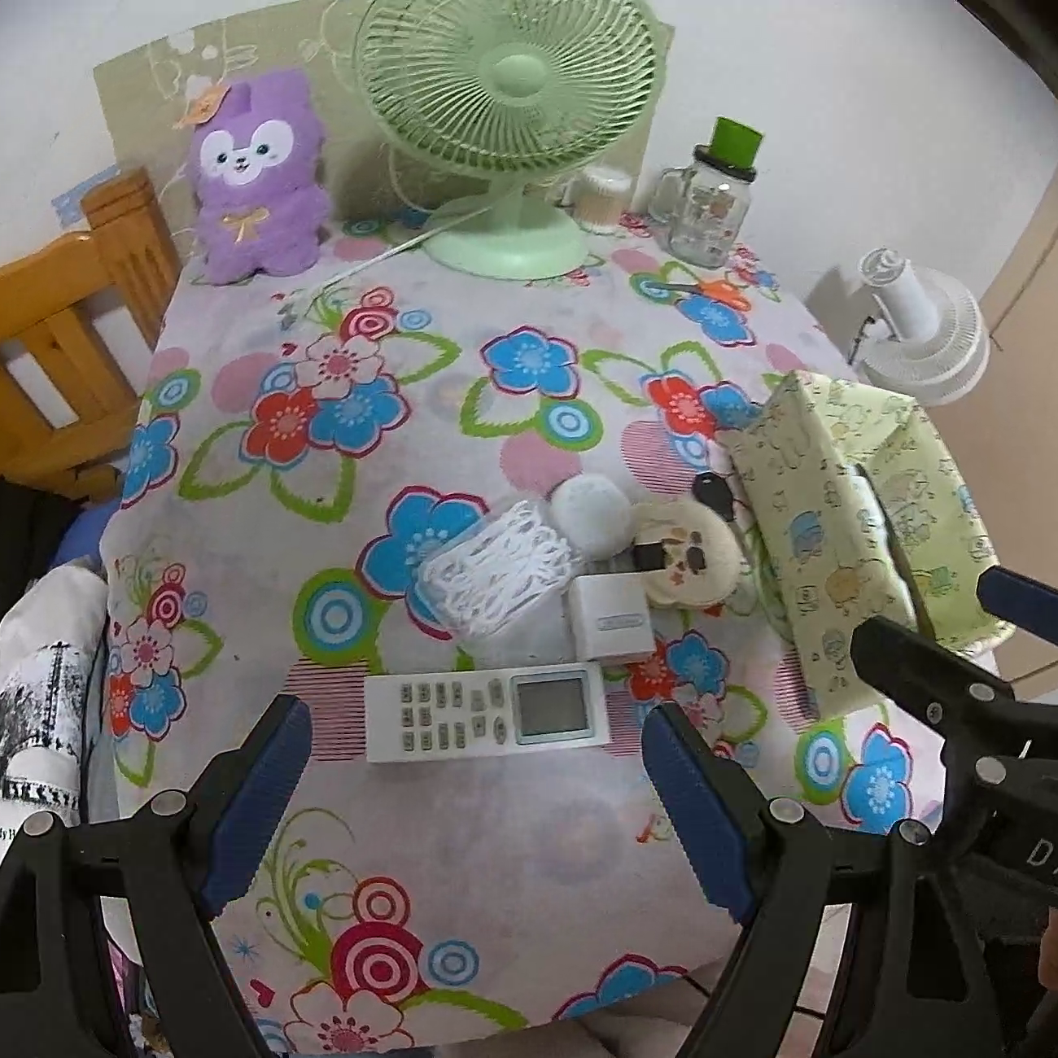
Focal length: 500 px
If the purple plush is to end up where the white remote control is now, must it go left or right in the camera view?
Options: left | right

right

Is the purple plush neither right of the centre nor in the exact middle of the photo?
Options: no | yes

yes

